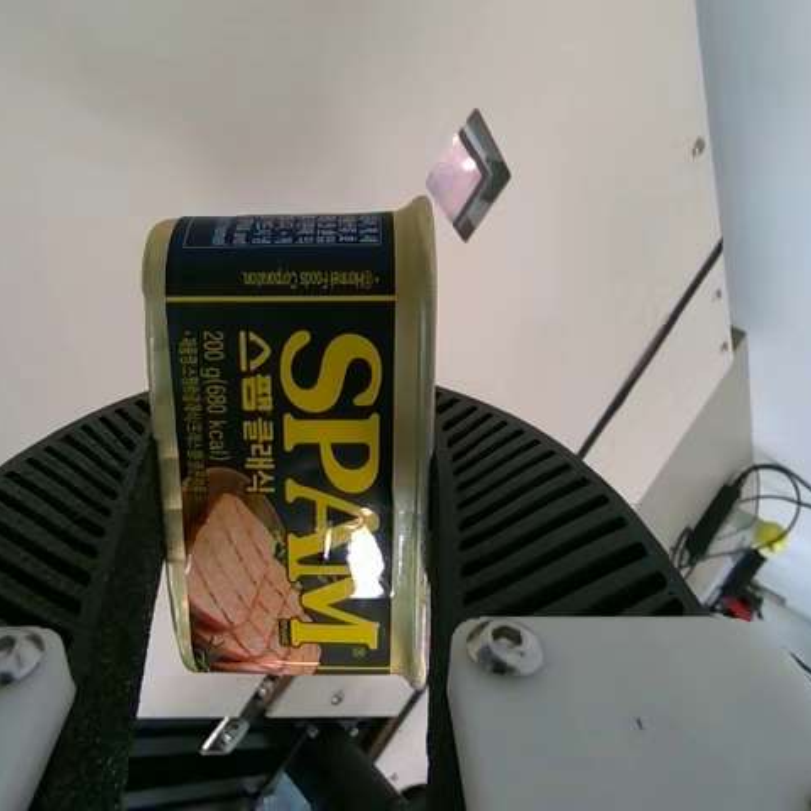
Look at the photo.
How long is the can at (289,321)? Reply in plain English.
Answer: The estimated length of the can at (289,321) is 8.3 cm.
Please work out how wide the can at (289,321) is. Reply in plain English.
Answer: The can at (289,321) measures 4.6 cm across.
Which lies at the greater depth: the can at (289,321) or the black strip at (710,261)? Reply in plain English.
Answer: As for the can at (289,321) and the black strip at (710,261), the farther away is the black strip.
